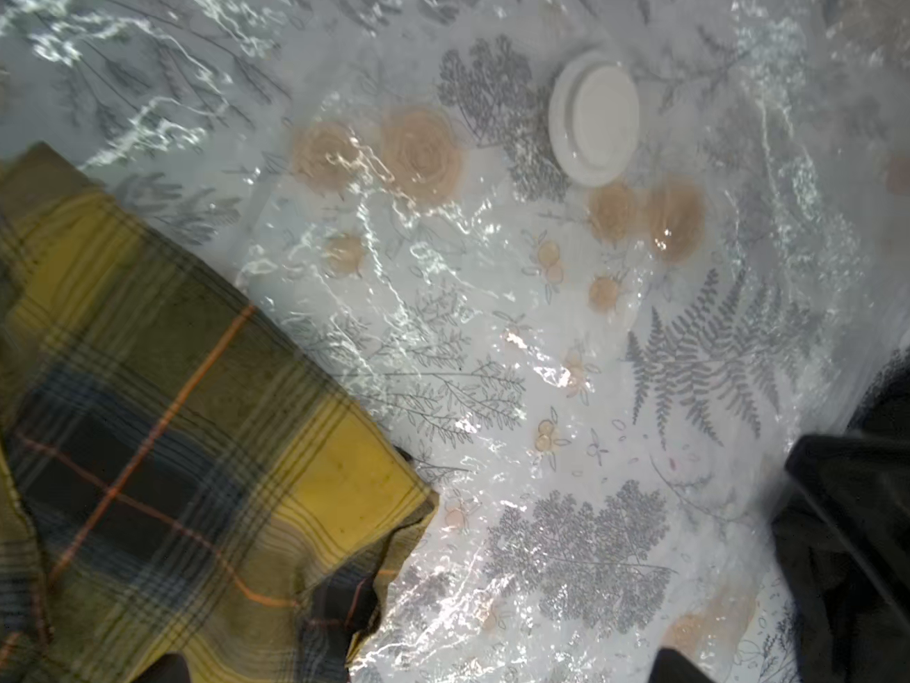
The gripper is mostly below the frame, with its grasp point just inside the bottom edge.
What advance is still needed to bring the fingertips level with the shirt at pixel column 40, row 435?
About 7.0 centimeters.
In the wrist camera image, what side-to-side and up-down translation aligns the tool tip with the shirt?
12.0 centimeters to the left and 1.2 centimeters up, roughly.
